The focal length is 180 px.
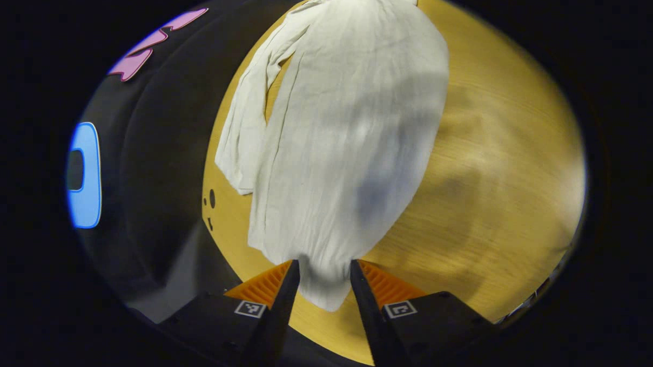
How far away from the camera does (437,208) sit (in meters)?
0.10

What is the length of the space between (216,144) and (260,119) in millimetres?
253

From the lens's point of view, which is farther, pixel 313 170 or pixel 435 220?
pixel 313 170

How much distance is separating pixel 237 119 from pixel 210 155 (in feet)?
0.72

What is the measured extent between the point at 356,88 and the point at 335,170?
87 mm

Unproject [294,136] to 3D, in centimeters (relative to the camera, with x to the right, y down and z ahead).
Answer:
(-3.5, -5.8, 17.9)

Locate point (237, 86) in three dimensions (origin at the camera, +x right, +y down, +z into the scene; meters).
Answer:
(-0.208, -0.260, 0.307)

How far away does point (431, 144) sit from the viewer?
0.322 feet

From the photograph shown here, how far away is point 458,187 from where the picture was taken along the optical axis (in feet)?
0.29

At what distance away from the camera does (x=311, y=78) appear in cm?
16.8

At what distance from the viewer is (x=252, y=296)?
0.07 meters

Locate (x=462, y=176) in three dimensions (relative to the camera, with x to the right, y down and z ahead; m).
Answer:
(0.088, -0.006, 0.087)

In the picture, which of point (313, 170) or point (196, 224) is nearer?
point (313, 170)

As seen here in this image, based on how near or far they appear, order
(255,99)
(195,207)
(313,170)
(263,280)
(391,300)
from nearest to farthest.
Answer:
(391,300) → (263,280) → (313,170) → (255,99) → (195,207)

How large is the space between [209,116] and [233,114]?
184 millimetres

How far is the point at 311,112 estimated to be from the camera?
16.5 cm

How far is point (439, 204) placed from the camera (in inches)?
3.80

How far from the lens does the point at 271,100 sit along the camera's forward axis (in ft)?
0.75

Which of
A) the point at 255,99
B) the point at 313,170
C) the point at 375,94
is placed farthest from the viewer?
the point at 255,99

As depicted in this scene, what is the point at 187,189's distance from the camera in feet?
1.37

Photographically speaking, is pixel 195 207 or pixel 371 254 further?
pixel 195 207

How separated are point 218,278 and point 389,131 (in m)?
0.72

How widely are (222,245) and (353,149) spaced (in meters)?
0.44
